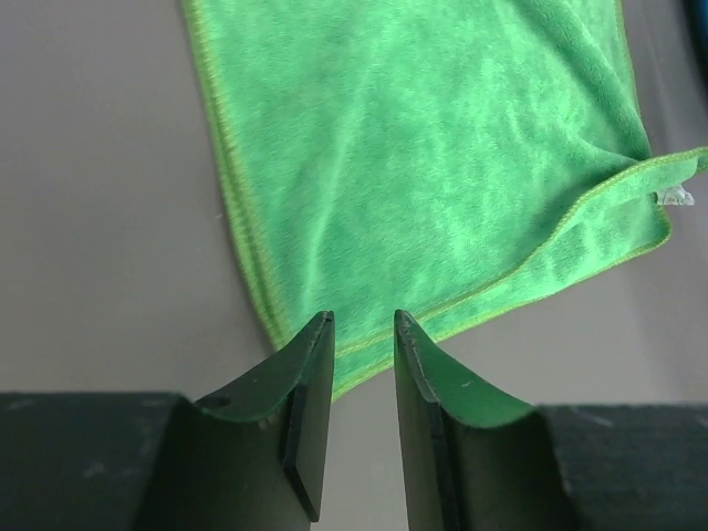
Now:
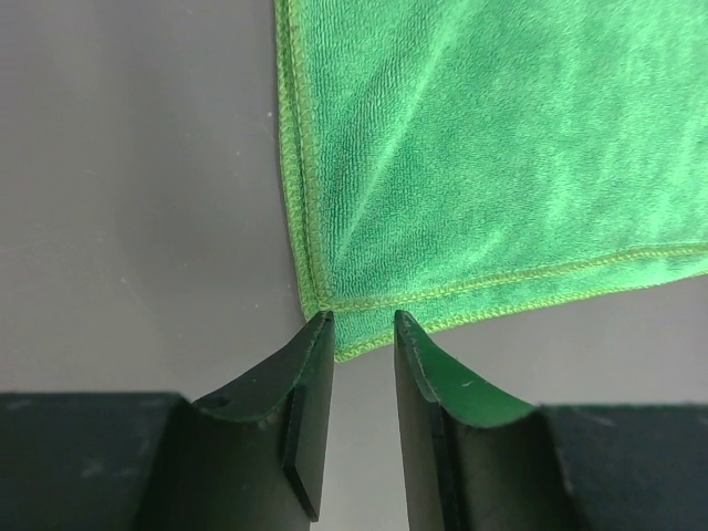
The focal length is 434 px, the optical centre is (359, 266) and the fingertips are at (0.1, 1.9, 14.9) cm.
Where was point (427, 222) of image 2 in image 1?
[363, 276]
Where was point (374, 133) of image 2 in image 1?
[307, 214]
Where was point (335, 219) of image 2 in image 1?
[291, 287]
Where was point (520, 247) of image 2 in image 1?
[442, 282]
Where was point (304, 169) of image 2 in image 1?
[258, 252]
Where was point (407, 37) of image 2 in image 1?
[317, 142]
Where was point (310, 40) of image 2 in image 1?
[245, 155]
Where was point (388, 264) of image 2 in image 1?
[342, 314]
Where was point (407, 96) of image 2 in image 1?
[327, 183]
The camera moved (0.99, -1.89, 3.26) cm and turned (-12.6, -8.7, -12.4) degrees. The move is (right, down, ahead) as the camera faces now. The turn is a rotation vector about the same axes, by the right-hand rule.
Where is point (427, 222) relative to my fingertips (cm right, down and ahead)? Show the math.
In image 1: (363, 276)
Lens distortion: small
Corrected for the turn = (363, 276) rotated by (12.6, 8.7, 12.4) degrees = (438, 187)
Shift in y = 187 - 222 = -35 px
Pixels from centre = 187 - 266 = -79 px
Depth = (focal length · move down - pixels from centre · move ahead) / shift = (434 · (-1.89) - (-79) · 3.26) / (-35) = (-820.26 - (-257.54)) / (-35) = -562.72 / (-35) = 16.1 cm
Right of the camera = (x - centre x) · depth / focal length = (427 - 359) · 16.1 / 434 = 2.5 cm
Down from the camera = (y - centre y) · depth / focal length = (222 - 266) · 16.1 / 434 = -1.6 cm
Offset = (right, down, depth) - fingertips = (2.5, -1.6, 16.1) - (0.1, 1.9, 14.9) = (2.4, -3.5, 1.2) cm
If I closed now, would that point be between the fingertips? no
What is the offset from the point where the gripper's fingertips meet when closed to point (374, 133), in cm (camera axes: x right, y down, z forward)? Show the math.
In image 1: (307, 214)
Lens distortion: small
Corrected for the turn = (307, 214) rotated by (12.6, 8.7, 12.4) degrees = (396, 111)
Shift in x = 396 - 374 = 22 px
Pixels from centre = 396 - 359 = 37 px
Depth = (focal length · move right - pixels from centre · move ahead) / shift = (434 · 0.99 - 37 · 3.26) / 22 = (429.66 - 120.62) / 22 = 309.04 / 22 = 14.0 cm
Right of the camera = (x - centre x) · depth / focal length = (374 - 359) · 14.0 / 434 = 0.5 cm
Down from the camera = (y - centre y) · depth / focal length = (133 - 266) · 14.0 / 434 = -4.3 cm
Offset = (right, down, depth) - fingertips = (0.5, -4.3, 14.0) - (0.1, 1.9, 14.9) = (0.4, -6.2, -0.9) cm
If I closed now, would that point be between the fingertips? no
